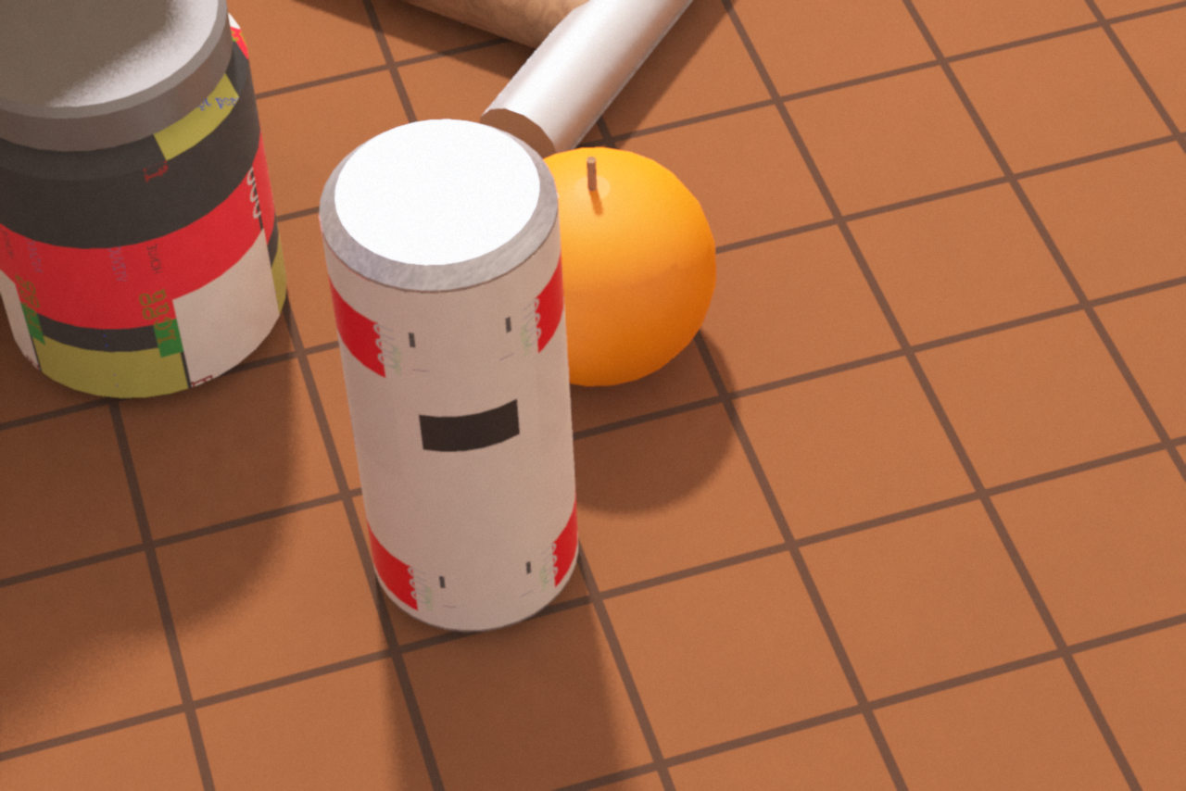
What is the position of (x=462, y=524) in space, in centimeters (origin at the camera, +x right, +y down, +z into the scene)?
(-3.1, 3.1, 63.3)

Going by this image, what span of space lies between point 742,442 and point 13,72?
21.2cm

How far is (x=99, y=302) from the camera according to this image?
68.9cm

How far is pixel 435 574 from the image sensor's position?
65.0cm

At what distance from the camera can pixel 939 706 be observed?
652mm

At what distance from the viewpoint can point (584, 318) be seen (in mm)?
683

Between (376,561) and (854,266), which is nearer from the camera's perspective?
(376,561)

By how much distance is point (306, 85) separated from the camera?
806 millimetres

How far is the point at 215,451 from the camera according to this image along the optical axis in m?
0.713

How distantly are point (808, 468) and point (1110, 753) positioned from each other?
11.3 centimetres

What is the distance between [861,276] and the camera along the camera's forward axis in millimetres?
747

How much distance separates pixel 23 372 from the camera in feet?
2.407

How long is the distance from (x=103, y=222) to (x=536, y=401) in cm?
13.1

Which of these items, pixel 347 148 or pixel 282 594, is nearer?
pixel 282 594

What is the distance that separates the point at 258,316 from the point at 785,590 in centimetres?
16.4

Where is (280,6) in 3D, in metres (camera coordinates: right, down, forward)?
(-0.098, -0.122, 0.830)

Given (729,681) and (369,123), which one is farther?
(369,123)
